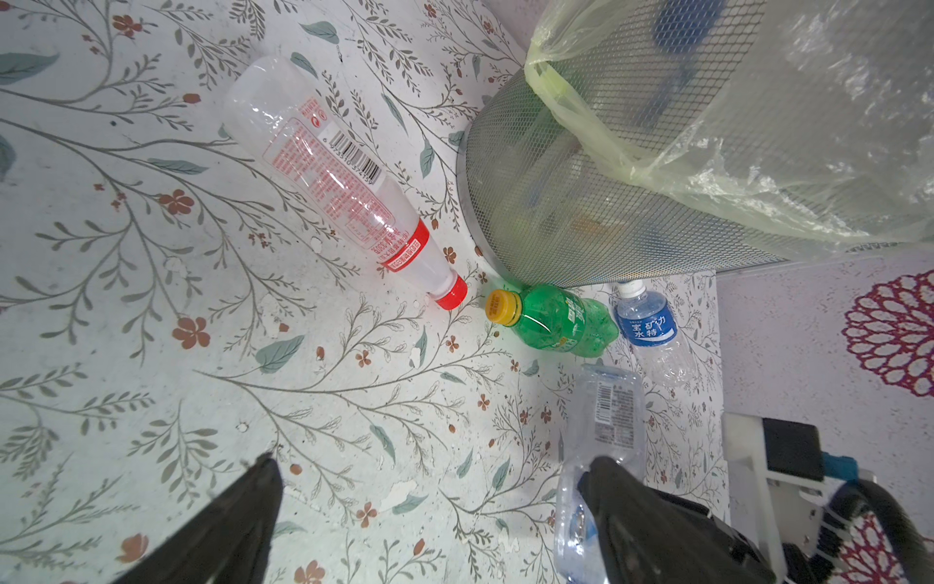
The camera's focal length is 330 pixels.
If the wrist camera were aimed at the green bottle located at (559,321), which way should it pan to aim at the white bottle located at (277,120), left or right?

left

In a left-right mirrored copy of the photo, which side of the green bottle located at (559,321) is the white bottle located at (277,120) on, right or left?

right

Suppose a cable pulls the green bottle located at (559,321) and the white bottle located at (277,120) toward the lens at the same speed. Does the green bottle located at (559,321) arrive first?

no

